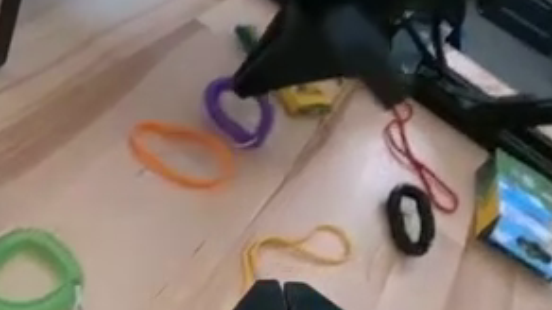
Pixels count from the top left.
camera depth of pixel (532, 259) (centimeters) ... 46.9
range to pixel (484, 307) (centimeters) ... 42.3
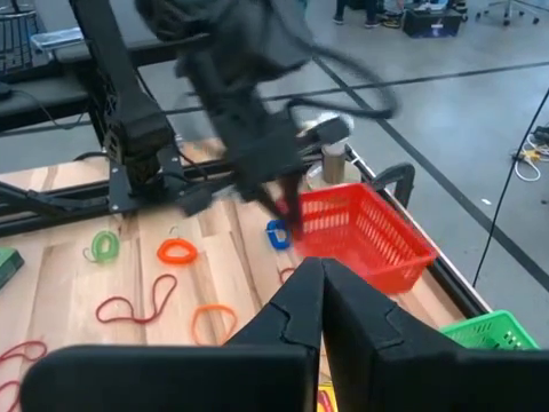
camera depth of pixel (480, 153) (centimeters) ... 223.1
range to pixel (225, 268) (centimeters) ... 53.1
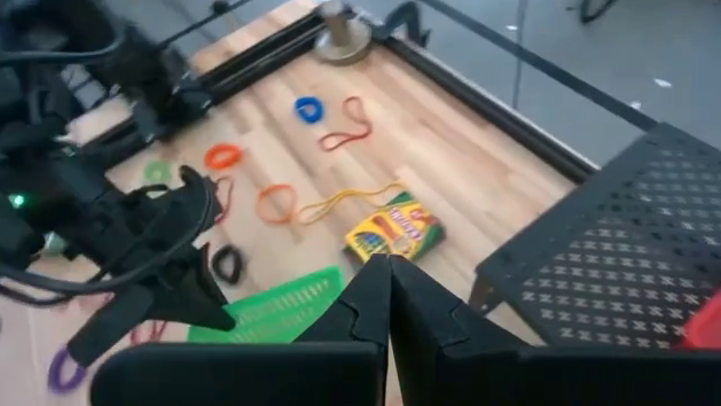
camera depth of pixel (361, 320) (centimeters) ... 6.6
range to pixel (193, 137) (centimeters) ... 61.7
